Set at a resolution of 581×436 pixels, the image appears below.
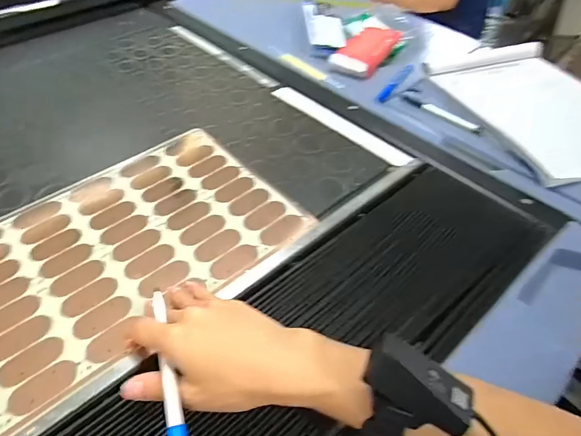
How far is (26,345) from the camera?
374 millimetres

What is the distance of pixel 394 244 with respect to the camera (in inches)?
18.31

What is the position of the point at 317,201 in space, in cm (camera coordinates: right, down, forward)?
(3.3, -2.1, 51.9)

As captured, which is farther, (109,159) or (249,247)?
(109,159)

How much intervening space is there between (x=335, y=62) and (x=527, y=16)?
199.0 cm

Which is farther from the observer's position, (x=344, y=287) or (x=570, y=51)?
(x=570, y=51)

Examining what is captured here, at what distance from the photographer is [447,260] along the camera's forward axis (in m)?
0.450

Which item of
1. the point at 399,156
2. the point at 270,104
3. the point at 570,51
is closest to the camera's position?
the point at 399,156

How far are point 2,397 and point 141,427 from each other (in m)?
0.126

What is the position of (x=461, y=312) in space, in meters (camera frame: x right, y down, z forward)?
(0.169, 0.094, 0.416)

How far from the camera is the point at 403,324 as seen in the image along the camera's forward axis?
40.0 cm

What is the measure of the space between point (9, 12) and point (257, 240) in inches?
30.81

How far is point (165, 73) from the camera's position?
28.94 inches

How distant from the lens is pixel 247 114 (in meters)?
0.649

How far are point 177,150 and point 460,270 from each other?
39.4 centimetres

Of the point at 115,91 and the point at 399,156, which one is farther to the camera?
the point at 115,91

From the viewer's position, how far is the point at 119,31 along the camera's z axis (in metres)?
0.851

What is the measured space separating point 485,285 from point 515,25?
7.569 ft

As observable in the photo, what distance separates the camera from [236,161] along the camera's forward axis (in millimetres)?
563

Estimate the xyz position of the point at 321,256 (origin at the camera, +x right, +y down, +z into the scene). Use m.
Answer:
(0.033, 0.042, 0.455)

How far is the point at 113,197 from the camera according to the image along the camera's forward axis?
510mm

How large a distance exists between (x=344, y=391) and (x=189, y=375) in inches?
4.58

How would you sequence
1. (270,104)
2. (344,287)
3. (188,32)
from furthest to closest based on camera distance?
1. (188,32)
2. (270,104)
3. (344,287)
